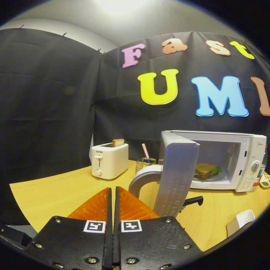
- Distance of pixel (137, 143) from the lens?
- ~86.7 centimeters
- Is the pink stick at pixel (145, 150) or is the white toaster at pixel (109, 160) the farther one from the camera?
- The pink stick
- Please tell me the depth of the wooden table at pixel (59, 195) as seen from the camera.
- ~31.6 centimeters
- Need depth of pixel (135, 120) from the camera.
- ~87.4 centimeters
